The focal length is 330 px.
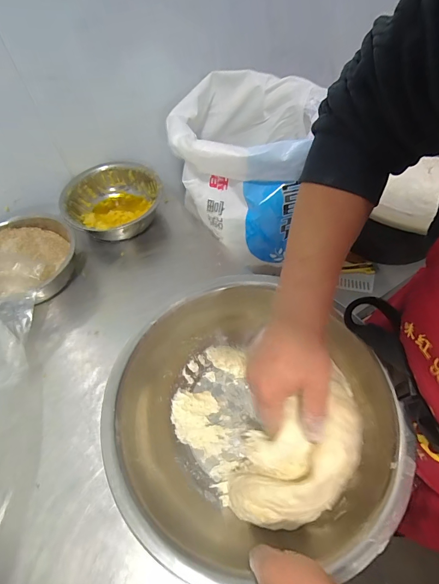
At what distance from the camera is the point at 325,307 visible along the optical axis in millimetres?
325

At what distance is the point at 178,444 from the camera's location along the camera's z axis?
45.8cm

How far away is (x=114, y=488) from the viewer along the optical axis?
1.125 ft

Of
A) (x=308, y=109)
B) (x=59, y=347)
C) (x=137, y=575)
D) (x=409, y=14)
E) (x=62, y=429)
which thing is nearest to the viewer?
(x=409, y=14)

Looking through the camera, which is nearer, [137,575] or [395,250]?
[137,575]

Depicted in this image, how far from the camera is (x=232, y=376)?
1.676ft

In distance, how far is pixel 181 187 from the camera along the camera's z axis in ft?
2.987

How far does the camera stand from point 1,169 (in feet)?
2.066

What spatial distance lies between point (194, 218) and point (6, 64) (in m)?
0.403

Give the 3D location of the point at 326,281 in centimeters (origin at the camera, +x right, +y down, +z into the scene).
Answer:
(10.5, -1.0, 32.3)

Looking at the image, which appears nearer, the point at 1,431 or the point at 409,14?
the point at 409,14

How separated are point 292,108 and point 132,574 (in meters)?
0.785

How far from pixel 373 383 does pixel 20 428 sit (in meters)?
0.464

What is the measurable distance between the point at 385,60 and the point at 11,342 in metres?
0.579

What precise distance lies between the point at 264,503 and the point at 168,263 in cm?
43.5

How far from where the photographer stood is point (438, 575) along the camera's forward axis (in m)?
1.005

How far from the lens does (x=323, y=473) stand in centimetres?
33.3

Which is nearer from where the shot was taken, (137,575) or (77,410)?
(137,575)

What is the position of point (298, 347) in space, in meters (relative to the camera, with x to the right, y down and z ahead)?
(0.078, 0.055, 0.326)

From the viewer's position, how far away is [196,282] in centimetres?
62.4

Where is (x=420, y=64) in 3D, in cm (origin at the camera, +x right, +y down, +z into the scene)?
(15.3, -17.4, 24.9)

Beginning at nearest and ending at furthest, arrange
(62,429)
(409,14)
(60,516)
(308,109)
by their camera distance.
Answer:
(409,14)
(60,516)
(62,429)
(308,109)
